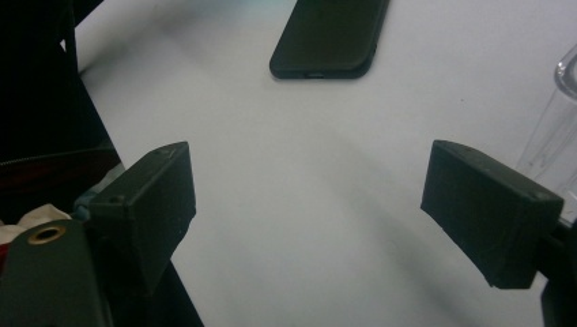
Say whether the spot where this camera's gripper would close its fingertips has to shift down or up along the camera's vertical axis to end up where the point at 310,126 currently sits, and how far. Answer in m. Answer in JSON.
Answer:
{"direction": "up", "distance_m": 0.031}

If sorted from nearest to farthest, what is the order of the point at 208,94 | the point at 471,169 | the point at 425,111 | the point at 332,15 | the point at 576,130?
the point at 471,169 < the point at 576,130 < the point at 425,111 < the point at 332,15 < the point at 208,94

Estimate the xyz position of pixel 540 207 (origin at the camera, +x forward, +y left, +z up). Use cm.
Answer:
(6.3, -5.4, -1.0)

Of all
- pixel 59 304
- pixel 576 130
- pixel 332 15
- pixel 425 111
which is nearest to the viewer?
pixel 59 304

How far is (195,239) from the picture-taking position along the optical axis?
191mm

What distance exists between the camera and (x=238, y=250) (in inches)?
6.89

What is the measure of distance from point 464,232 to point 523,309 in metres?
0.06

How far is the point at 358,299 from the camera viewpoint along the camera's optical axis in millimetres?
137

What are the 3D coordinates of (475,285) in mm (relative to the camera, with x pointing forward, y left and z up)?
(122, -78, -51)

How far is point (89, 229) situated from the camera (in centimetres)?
6.7

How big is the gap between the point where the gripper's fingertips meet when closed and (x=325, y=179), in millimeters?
62

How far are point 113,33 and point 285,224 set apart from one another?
1.278 feet

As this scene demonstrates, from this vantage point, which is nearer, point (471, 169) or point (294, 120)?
point (471, 169)

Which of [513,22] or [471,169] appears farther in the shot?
[513,22]

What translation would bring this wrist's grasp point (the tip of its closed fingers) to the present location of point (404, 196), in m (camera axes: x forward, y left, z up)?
(0.038, -0.050, -0.011)

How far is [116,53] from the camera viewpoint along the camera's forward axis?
1.202 ft

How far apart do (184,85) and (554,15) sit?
268 mm

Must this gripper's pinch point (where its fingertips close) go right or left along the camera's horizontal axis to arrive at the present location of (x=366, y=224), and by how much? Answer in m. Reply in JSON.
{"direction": "right", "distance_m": 0.031}

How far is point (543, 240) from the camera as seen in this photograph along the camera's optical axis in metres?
0.07

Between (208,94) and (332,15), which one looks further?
(208,94)

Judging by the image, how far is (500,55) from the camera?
0.16 m

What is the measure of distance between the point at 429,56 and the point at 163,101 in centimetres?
22.5

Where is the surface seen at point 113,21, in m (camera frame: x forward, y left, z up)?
(0.418, 0.249, 0.202)

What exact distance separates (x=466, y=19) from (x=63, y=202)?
1.469 feet

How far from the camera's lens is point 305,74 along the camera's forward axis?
0.694ft

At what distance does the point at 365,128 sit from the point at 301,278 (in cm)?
9.3

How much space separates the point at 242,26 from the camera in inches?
11.02
